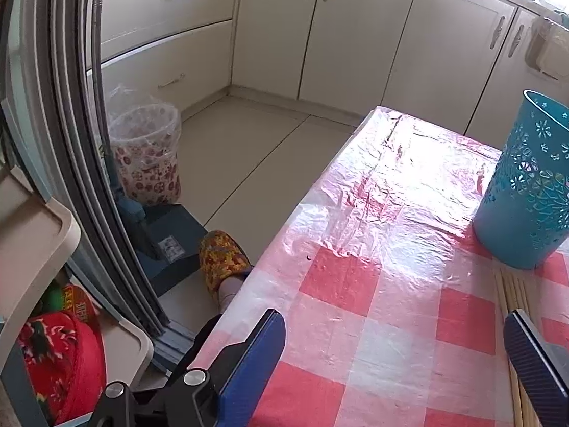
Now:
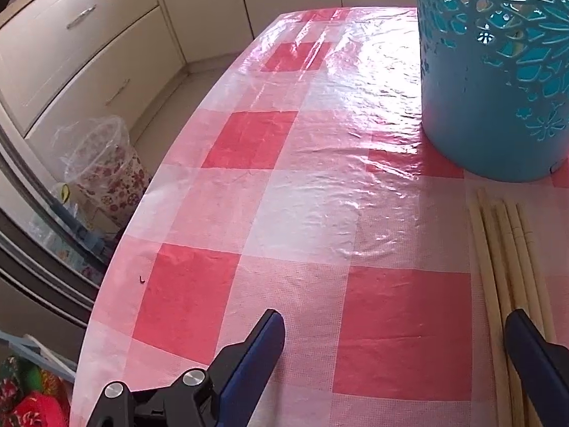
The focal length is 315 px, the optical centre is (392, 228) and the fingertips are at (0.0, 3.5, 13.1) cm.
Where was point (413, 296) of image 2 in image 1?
[470, 306]
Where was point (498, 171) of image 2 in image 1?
[511, 260]
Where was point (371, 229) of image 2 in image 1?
[450, 271]
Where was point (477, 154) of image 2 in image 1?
[504, 249]
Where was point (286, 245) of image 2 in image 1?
[408, 267]
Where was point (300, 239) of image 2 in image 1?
[415, 266]
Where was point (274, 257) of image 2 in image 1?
[402, 271]
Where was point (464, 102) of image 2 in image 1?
[507, 223]
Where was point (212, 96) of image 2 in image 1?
[344, 157]
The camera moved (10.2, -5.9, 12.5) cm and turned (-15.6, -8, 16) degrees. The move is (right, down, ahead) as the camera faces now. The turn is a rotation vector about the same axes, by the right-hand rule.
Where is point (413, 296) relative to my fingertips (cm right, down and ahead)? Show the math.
Match in image 1: (470, 306)
Lens distortion: small
With the camera's turn undone = (470, 306) rotated by (15.6, 8, -16) degrees = (524, 190)
Shift in x = 524 - 413 = 111 px
Pixels from centre = 524 - 392 = 132 px
Depth = (focal length * move right - pixels from centre * move ahead) / shift = (315 * 10.2 - 132 * 12.5) / 111 = (3213 - 1650) / 111 = 1563 / 111 = 14.1 cm
Right of the camera = (x - centre x) * depth / focal length = (413 - 392) * 14.1 / 315 = 0.9 cm
Down from the camera = (y - centre y) * depth / focal length = (296 - 228) * 14.1 / 315 = 3.0 cm
From the fingertips = (right, down, depth) - fingertips = (0.9, 3.0, 14.1) - (0.0, 3.5, 13.1) = (0.9, -0.5, 1.0) cm
Would closing now pinch that exact spot? maybe
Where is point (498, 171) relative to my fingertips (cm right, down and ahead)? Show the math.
Match in image 1: (511, 260)
Lens distortion: too large to triangulate
Estimated depth: about 16.3 cm
Right of the camera: about 5.8 cm
Down from the camera: about -3.1 cm
From the fingertips = (right, down, depth) - fingertips = (5.8, -3.1, 16.3) - (0.0, 3.5, 13.1) = (5.8, -6.6, 3.2) cm
Would closing now pinch that exact spot? no
